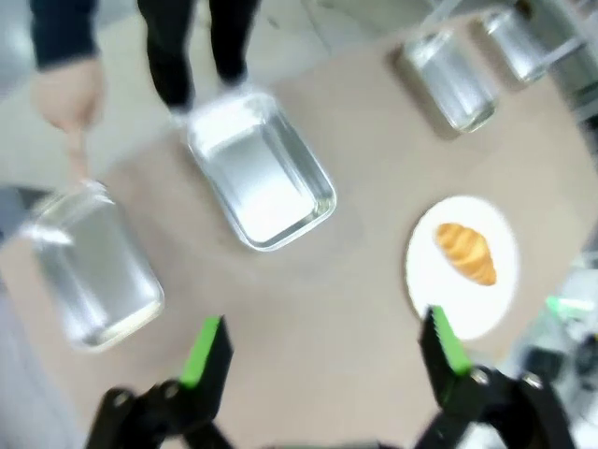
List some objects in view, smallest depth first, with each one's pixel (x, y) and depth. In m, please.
1. silver metal tray: [102, 282], 0.388 m
2. silver metal tray: [269, 186], 0.447 m
3. croissant: [466, 249], 0.462 m
4. white round plate: [472, 310], 0.488 m
5. silver metal tray: [466, 100], 0.541 m
6. silver metal tray: [525, 56], 0.586 m

